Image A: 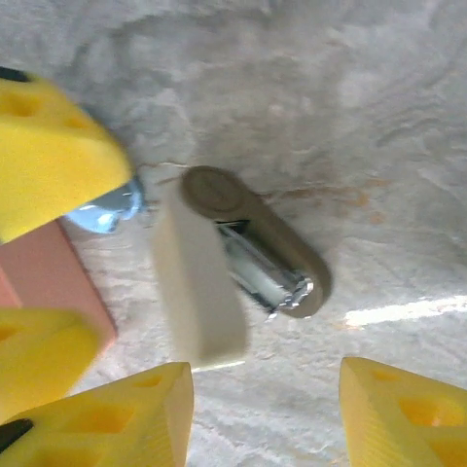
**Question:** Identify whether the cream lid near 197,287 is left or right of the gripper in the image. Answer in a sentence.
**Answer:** Pretty sure it's left.

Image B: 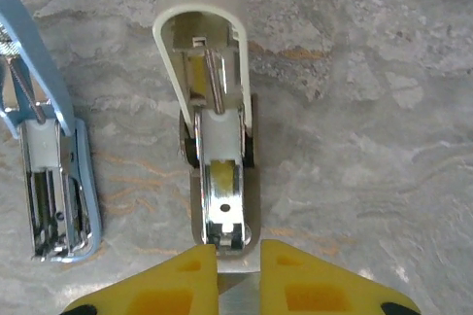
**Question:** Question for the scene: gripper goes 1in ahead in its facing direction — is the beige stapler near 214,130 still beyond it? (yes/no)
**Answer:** yes

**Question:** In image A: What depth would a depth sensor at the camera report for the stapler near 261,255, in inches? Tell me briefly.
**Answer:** Depth: 5.2in.

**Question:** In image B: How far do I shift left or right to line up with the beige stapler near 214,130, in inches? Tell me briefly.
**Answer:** 0.3in left or so.

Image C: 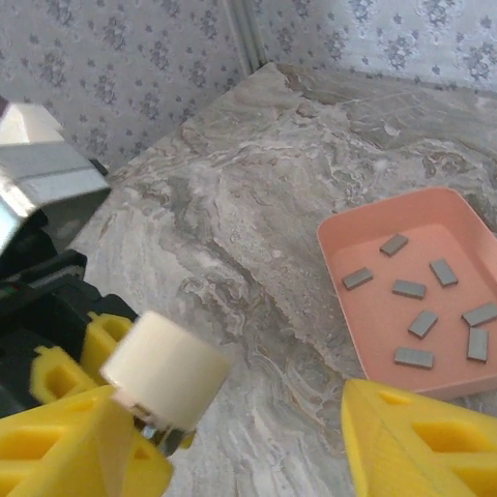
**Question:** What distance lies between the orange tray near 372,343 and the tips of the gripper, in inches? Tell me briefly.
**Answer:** Around 10.7in, I'd say.

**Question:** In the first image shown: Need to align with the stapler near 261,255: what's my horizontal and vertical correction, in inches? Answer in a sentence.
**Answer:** Go 0.0in left and 0.3in up.

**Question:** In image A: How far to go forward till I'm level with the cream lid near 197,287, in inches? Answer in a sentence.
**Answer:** I'd say 0.8in.

